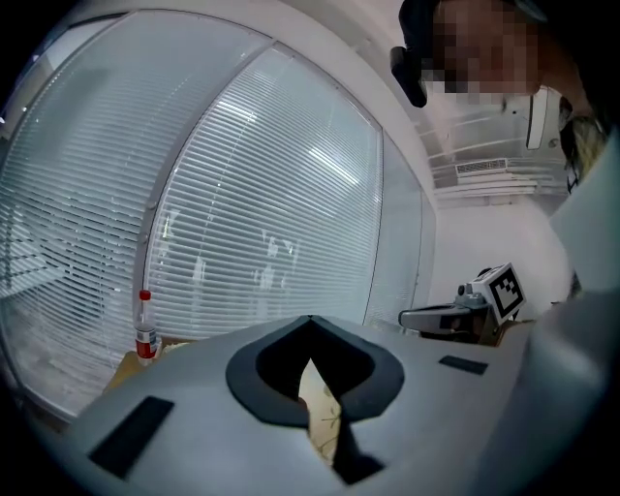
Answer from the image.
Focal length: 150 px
camera to the surface at (373,293) distance pls
=> Estimated at 89.9 centimetres.
Would you say the surface at (387,318) lies more than 50 centimetres from where the camera is?
=> Yes.
Can you tell how far the surface at (223,233) is from the camera?
=> The depth is 42.0 centimetres.
Depth check: which is nearer the camera, the surface at (182,261) or the surface at (270,284)?
=> The surface at (182,261) is closer.
